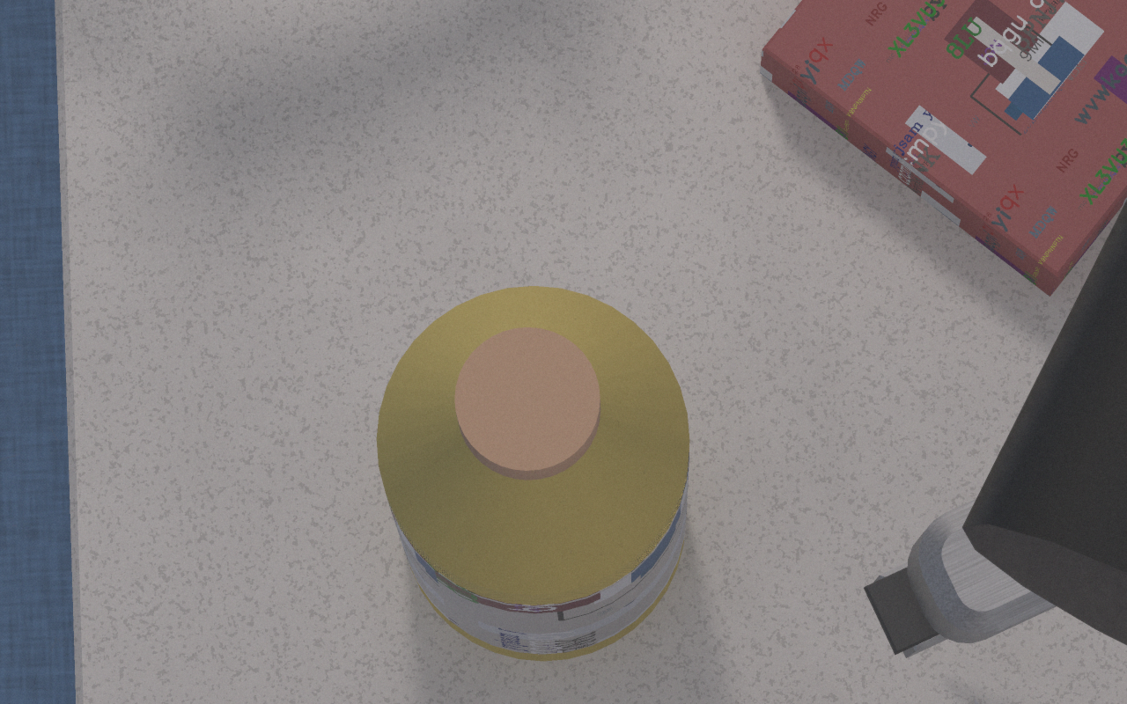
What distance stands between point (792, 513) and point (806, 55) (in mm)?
109

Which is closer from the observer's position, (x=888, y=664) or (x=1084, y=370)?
(x=1084, y=370)

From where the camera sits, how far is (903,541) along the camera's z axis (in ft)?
4.15

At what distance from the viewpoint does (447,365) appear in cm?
112.8

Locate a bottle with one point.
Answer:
[537, 471]

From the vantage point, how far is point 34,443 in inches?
82.33

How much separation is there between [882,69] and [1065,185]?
5.1 cm

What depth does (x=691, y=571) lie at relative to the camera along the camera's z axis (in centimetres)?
126.4

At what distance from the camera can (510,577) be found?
3.726 feet

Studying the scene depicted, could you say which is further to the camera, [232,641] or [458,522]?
[232,641]

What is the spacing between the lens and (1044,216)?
4.102 ft

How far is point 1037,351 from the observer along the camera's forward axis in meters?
1.27

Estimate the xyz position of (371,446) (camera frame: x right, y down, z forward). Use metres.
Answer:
(-0.046, 0.023, 1.270)

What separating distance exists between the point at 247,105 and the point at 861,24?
0.15 meters

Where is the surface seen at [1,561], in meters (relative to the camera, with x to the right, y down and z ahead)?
(-0.221, 0.082, 2.083)

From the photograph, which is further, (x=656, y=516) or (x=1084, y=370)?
(x=656, y=516)

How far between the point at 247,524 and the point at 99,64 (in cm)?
11.9

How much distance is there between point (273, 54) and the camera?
128.7 cm
